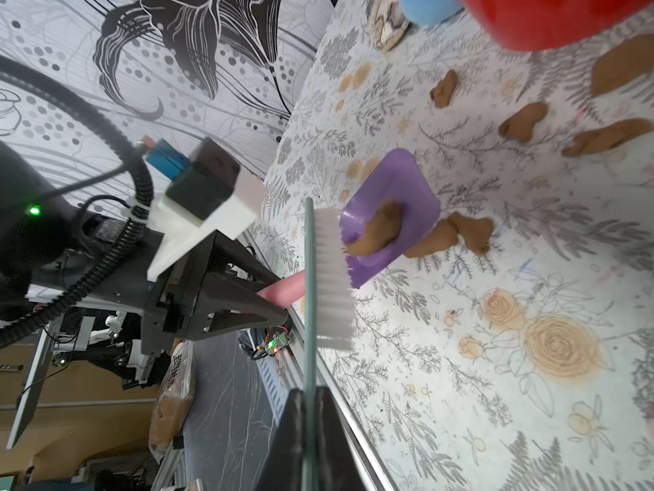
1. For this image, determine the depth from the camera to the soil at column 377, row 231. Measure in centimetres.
About 18.7 cm
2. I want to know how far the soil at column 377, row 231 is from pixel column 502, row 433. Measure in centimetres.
About 17.1 cm
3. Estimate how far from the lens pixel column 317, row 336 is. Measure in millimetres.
About 104 mm
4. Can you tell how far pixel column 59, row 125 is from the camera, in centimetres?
About 50.0 cm
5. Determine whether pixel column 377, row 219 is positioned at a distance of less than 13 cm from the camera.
No
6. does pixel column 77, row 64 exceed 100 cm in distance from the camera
No
